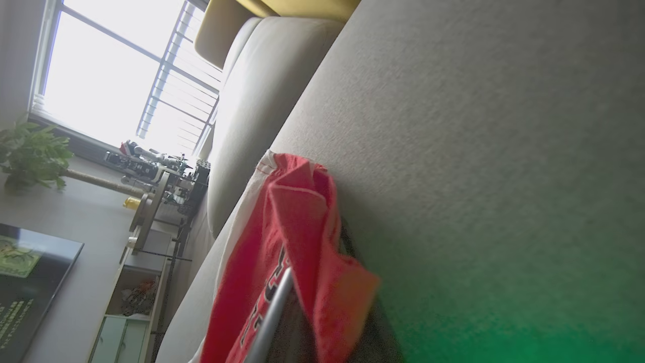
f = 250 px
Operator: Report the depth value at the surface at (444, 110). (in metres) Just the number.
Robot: 0.101
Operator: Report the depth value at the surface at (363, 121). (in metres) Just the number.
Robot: 0.143
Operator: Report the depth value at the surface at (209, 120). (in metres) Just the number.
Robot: 3.666
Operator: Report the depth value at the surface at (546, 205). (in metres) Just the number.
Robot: 0.067
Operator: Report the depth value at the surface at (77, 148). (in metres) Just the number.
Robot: 3.169
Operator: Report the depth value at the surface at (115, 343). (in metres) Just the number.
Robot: 1.704
